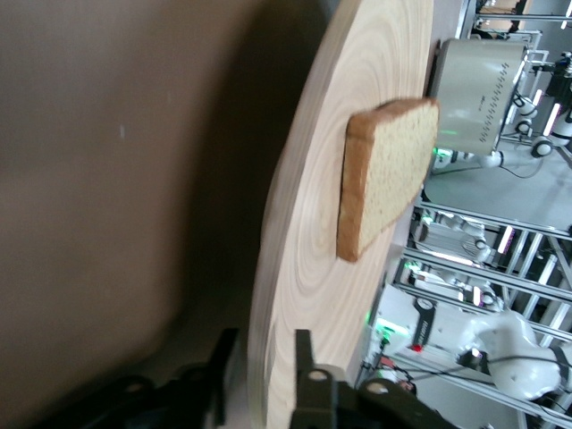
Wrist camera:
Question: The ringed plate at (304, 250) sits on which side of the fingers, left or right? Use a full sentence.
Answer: The ringed plate at (304, 250) lies to the gripper's right.

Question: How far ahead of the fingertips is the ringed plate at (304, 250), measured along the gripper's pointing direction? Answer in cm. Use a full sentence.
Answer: The approach depth from the fingertips to the ringed plate at (304, 250) is about 3.3 centimetres.

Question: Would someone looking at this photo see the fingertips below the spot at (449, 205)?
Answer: Yes.

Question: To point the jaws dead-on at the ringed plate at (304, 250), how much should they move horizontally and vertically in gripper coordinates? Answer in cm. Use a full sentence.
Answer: The alignment correction needed for the ringed plate at (304, 250) in the tool frame is 1.9 centimetres to the right and 4.1 centimetres up.

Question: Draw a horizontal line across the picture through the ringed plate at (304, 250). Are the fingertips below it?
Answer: Yes.

